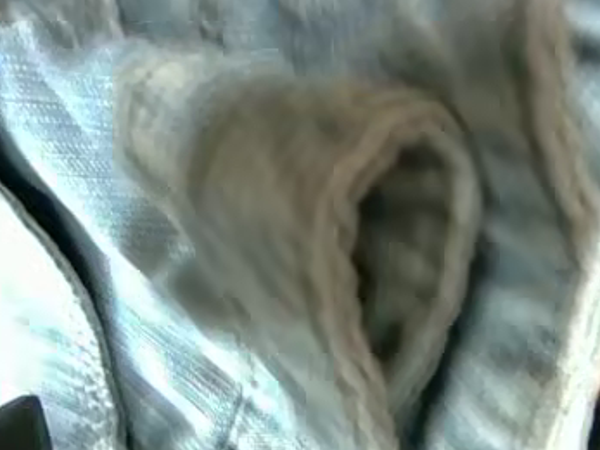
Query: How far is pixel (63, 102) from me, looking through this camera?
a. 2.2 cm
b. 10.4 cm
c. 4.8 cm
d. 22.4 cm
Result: b
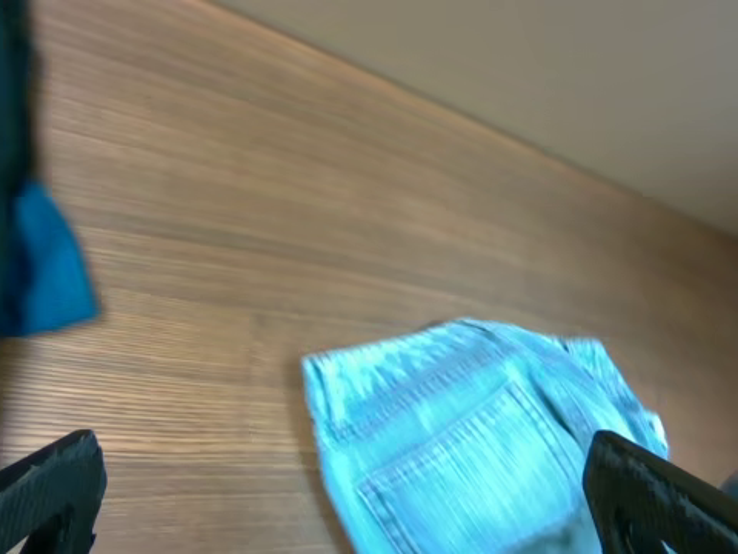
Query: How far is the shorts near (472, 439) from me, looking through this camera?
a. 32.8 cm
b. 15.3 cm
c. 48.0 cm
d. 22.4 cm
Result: a
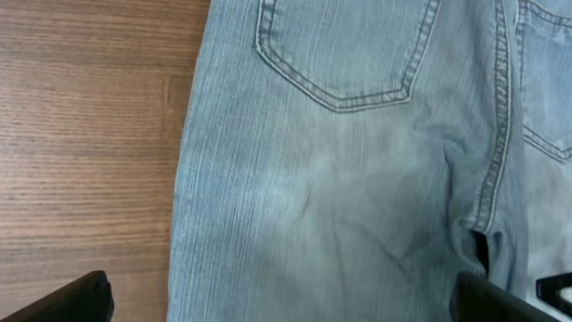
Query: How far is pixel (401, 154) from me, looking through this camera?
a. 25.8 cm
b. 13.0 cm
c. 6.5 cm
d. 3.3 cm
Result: a
